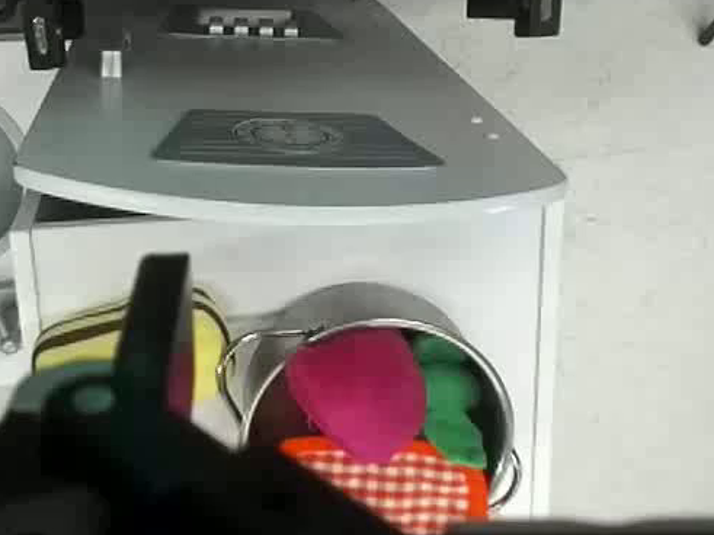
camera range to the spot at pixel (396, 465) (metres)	0.484
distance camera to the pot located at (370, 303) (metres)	0.482
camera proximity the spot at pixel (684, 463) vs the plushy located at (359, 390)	plushy located at (359, 390)
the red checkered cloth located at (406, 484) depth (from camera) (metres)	0.485
